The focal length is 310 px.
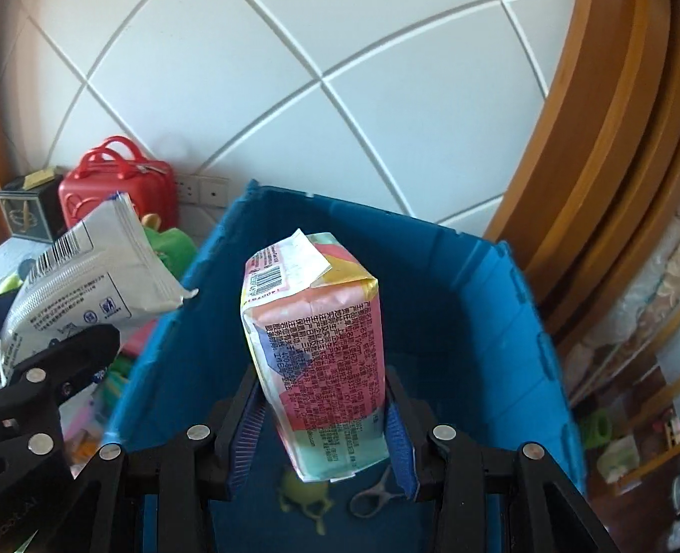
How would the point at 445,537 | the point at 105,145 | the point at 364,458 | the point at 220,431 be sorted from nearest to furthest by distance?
the point at 445,537 < the point at 220,431 < the point at 364,458 < the point at 105,145

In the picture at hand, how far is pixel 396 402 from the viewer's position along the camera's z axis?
3.74 inches

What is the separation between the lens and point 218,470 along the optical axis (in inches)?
2.50

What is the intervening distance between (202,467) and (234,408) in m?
0.023

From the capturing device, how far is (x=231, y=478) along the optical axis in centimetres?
6.3

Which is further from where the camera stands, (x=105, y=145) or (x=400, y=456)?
(x=105, y=145)

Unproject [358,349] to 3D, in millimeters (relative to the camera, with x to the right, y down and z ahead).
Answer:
(6, 22, 91)

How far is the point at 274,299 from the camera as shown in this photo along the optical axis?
85 mm

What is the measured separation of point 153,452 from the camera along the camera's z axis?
65 millimetres

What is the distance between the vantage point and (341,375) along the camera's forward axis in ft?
0.304

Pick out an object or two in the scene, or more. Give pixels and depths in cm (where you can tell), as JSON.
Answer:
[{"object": "upright pink-and-yellow pack", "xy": [323, 351], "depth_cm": 8.9}, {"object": "open blue crate", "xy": [503, 311]}, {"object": "yellow toy", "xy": [303, 497]}, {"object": "grey clip", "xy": [376, 494]}]

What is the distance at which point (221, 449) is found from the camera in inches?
2.70

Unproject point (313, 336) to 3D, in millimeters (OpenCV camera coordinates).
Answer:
(-8, 17, 87)

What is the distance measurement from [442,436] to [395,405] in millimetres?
22

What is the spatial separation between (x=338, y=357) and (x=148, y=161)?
616mm

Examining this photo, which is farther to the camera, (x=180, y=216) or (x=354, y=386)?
(x=180, y=216)

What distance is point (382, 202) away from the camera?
1.833 feet
